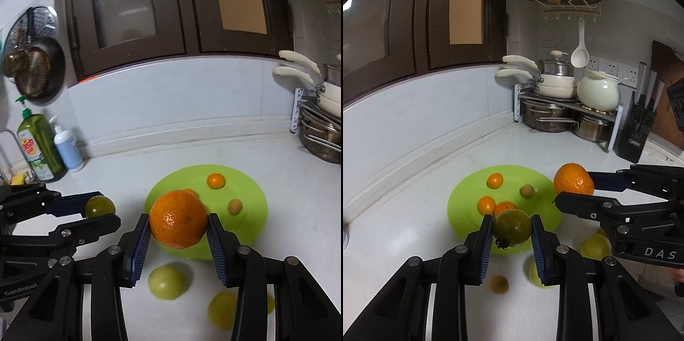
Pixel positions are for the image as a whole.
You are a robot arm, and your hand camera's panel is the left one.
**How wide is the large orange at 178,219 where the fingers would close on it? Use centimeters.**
4cm or so.

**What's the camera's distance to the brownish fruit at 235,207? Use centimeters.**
Maybe 27cm.

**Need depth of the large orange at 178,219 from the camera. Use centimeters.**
Somewhere near 10cm.

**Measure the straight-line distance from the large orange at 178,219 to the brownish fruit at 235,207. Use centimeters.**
Straight line: 20cm.

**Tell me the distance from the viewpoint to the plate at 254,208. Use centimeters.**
It's roughly 27cm from the lens.

